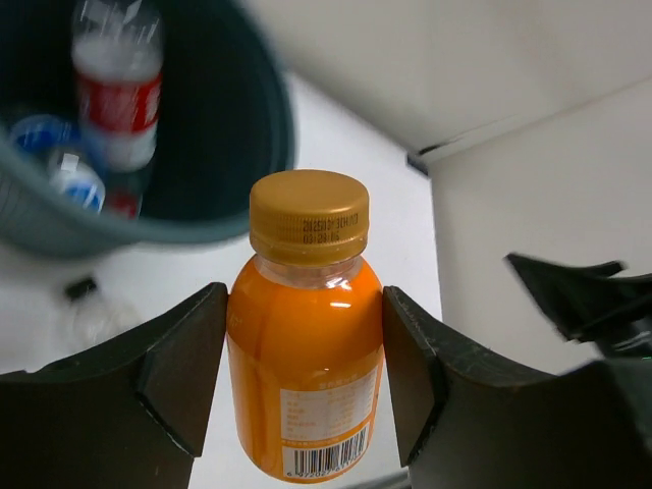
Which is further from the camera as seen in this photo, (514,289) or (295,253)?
(514,289)

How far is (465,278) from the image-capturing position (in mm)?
982

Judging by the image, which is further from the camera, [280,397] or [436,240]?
[436,240]

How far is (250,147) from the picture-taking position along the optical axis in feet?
1.167

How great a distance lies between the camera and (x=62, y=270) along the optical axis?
1.317 feet

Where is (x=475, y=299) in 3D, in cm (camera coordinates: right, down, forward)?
(37.6, 12.2, 95.7)

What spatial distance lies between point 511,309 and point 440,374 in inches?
36.32

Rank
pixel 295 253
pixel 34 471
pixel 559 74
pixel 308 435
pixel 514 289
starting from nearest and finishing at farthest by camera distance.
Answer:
pixel 34 471, pixel 295 253, pixel 308 435, pixel 559 74, pixel 514 289

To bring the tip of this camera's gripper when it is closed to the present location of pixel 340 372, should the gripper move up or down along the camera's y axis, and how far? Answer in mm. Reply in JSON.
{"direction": "down", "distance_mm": 22}

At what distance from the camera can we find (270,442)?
141 millimetres

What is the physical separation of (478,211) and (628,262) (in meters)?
0.326

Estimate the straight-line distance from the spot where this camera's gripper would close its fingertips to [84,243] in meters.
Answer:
0.254

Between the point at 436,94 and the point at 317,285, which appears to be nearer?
the point at 317,285

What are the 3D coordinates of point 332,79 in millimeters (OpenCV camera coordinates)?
(28, -333, 789)

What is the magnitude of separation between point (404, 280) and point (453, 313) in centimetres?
21.8

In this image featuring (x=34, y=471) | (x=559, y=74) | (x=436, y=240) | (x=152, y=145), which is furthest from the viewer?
(x=436, y=240)

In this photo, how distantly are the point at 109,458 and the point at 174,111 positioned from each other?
388mm

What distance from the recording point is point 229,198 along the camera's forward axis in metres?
0.348

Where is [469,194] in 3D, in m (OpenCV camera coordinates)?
(0.384, -0.138, 1.015)

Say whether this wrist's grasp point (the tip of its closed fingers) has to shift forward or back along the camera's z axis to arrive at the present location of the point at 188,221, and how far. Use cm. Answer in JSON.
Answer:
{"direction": "forward", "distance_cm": 22.2}

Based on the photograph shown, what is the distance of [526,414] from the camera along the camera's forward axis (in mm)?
48

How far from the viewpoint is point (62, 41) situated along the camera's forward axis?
32.8 centimetres

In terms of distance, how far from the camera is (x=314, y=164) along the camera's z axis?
719mm

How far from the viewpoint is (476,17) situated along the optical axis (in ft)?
2.103

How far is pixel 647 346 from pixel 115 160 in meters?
0.508

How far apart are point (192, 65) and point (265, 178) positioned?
0.959 ft

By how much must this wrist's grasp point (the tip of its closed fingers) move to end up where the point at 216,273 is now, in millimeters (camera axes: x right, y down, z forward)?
(-130, 17, 382)
